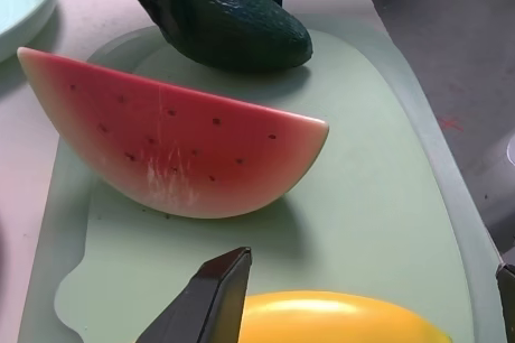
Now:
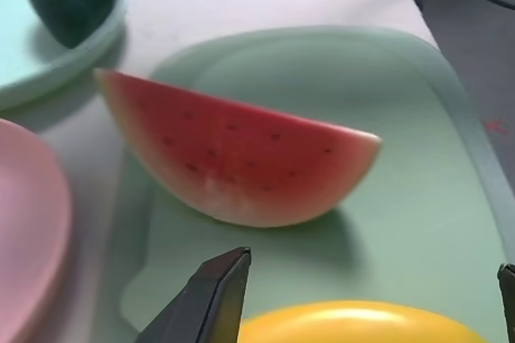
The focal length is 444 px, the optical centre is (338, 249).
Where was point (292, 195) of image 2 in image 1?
[238, 184]
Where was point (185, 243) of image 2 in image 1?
[126, 237]
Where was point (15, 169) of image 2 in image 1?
out of view
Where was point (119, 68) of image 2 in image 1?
[53, 52]
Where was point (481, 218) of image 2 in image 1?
[433, 207]
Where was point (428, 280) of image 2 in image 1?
[380, 270]
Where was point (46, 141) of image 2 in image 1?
out of view
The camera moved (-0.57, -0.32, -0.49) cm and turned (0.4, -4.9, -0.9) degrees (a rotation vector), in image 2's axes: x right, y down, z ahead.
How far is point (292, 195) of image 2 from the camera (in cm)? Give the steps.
Same point in image 1: (238, 184)
Lens distortion: small
Without the rotation = (238, 184) rotated by (-0.4, 4.9, 0.9) degrees = (278, 187)
Parallax in x = 278 - 292 = -14 px
Pixels from centre = 278 - 338 = -60 px
Depth = (focal length * move right - pixels from centre * move ahead) / parallax = (444 * (-0.57) - (-60) * (-0.49)) / (-14) = (-253.08 - 29.4) / (-14) = -282.48 / (-14) = 20.2 cm
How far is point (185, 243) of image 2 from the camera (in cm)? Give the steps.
Same point in image 1: (126, 237)
Lens distortion: small
Without the rotation = (126, 237) rotated by (-0.4, 4.9, 0.9) degrees = (171, 238)
Parallax in x = 171 - 185 = -14 px
Pixels from centre = 171 - 338 = -167 px
Depth = (focal length * move right - pixels from centre * move ahead) / parallax = (444 * (-0.57) - (-167) * (-0.49)) / (-14) = (-253.08 - 81.83) / (-14) = -334.91 / (-14) = 23.9 cm
